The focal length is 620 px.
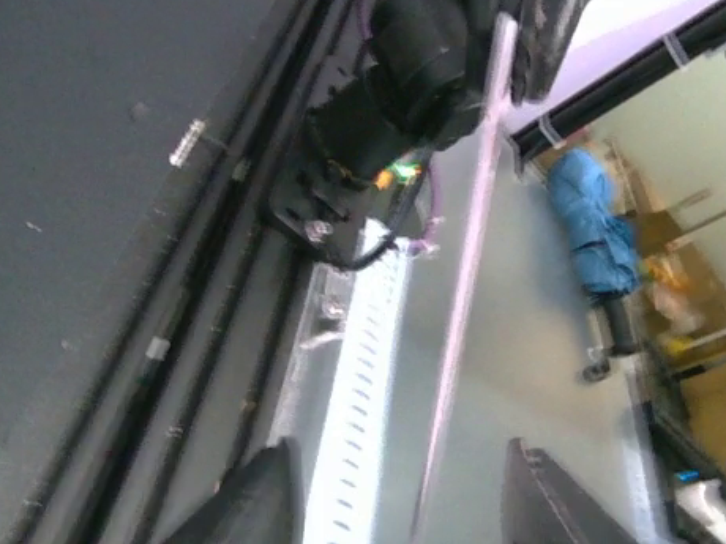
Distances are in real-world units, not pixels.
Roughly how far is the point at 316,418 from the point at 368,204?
6.87 inches

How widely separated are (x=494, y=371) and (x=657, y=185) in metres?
3.36

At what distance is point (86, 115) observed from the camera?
12.20 inches

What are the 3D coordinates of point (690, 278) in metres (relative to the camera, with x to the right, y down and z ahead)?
(1.866, 0.036, 3.414)

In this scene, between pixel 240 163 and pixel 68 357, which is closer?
pixel 68 357

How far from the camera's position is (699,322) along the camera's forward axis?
349.1 centimetres

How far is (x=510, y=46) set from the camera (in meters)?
0.09

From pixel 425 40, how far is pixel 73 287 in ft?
0.74

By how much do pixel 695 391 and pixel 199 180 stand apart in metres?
4.00

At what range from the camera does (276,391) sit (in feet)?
1.04

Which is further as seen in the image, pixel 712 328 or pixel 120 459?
pixel 712 328

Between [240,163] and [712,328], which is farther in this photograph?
[712,328]

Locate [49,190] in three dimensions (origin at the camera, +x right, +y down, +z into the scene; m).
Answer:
(-0.137, -0.036, 0.278)

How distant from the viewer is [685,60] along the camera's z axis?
644 mm

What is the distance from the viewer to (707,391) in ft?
11.79

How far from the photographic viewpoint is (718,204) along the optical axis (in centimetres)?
333.2

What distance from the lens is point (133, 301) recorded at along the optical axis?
0.947ft
